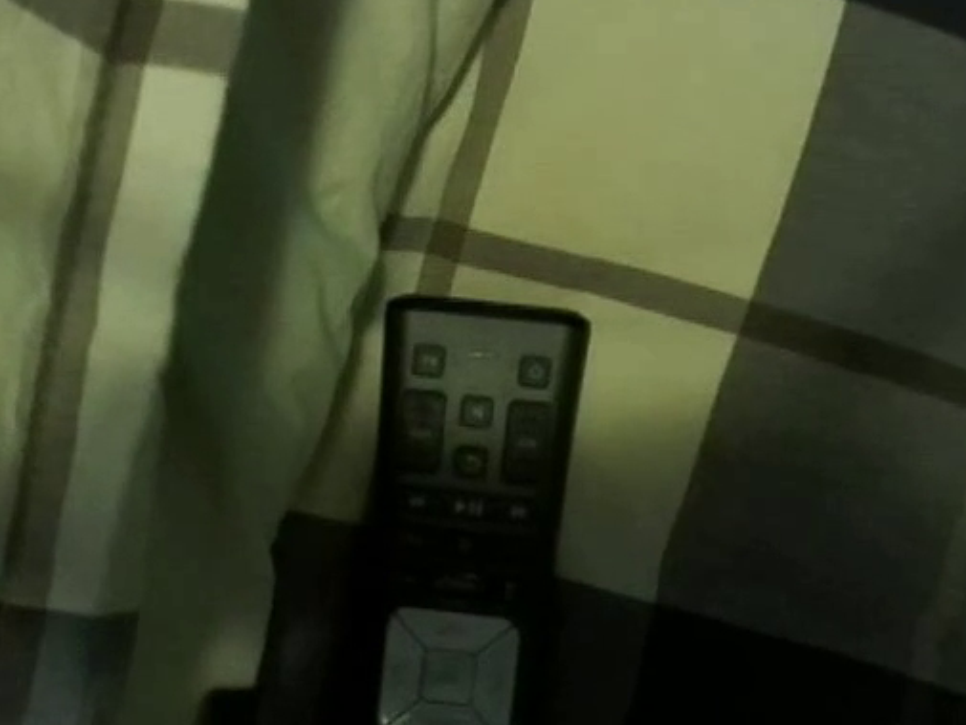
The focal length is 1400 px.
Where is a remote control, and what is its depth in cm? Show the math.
Position in the image: (460, 620)
Edges: (354, 635), (540, 653)
Size in pixels = sqrt((540 - 354)^2 + (653 - 635)^2) = 187 px
True size ≈ 4.7 cm
Depth = focal length * true size / size in pixels = 1400 * 4.7 / 187 = 35.2 cm
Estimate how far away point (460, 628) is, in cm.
35.3
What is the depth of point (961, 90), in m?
0.344
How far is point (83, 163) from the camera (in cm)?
18.4
